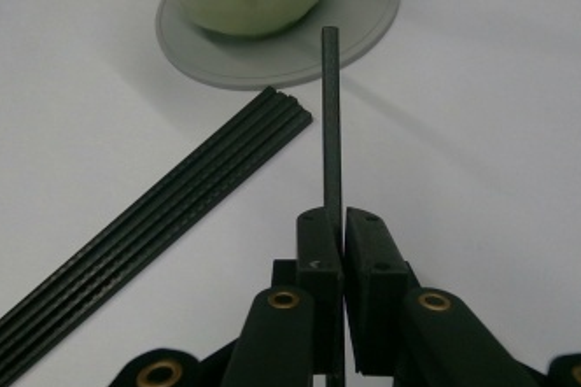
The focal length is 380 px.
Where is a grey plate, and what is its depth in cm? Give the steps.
Pixel: (233, 63)
Endpoints: (161, 44), (373, 44)
Apparent size = 373 - 161 = 212 px
True size ≈ 13.1 cm
Distance from the camera = focal length * true size / apparent size = 380 * 13.1 / 212 = 23.5 cm
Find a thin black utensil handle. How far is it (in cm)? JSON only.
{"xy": [55, 309], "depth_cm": 16.7}
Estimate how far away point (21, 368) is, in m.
0.16
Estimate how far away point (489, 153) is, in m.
0.18
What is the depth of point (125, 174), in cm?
20.0
